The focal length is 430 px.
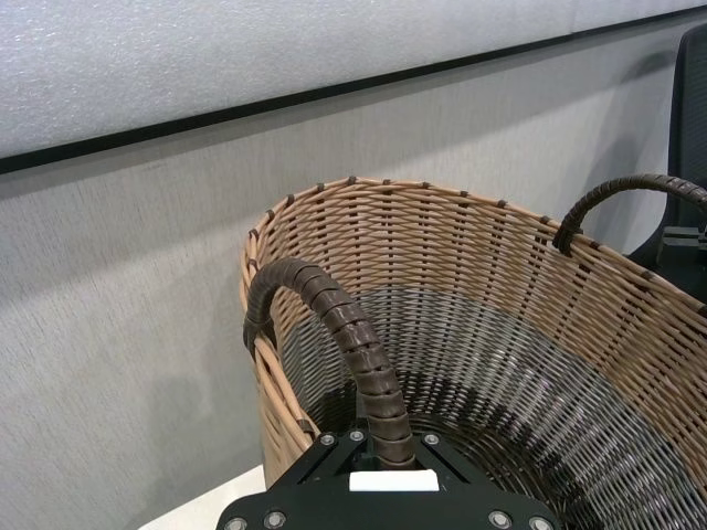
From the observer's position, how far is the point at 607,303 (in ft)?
1.171

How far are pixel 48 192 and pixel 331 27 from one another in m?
0.305

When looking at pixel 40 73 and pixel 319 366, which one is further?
pixel 319 366

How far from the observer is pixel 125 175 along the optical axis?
39.5 cm

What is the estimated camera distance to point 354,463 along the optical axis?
131mm

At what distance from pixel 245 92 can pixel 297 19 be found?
0.085 meters

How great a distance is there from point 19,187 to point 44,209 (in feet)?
0.082

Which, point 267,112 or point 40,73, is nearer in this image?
point 40,73

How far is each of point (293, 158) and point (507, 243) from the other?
25.4 cm

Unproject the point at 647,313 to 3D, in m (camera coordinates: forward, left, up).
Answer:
(0.331, -0.231, -0.034)

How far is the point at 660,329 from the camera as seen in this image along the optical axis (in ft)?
1.067

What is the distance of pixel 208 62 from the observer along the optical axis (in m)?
0.375

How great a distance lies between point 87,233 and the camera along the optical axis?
1.301 ft

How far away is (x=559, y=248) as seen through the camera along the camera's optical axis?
372mm

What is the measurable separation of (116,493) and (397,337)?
0.420 metres

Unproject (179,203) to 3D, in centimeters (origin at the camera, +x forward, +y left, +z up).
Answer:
(43.8, 17.1, 6.7)

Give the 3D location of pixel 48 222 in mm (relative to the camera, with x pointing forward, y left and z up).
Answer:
(372, 261, 41)

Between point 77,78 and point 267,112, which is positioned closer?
point 77,78

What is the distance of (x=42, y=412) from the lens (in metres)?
0.446

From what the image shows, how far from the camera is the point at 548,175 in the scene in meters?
0.907

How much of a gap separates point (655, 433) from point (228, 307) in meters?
0.446
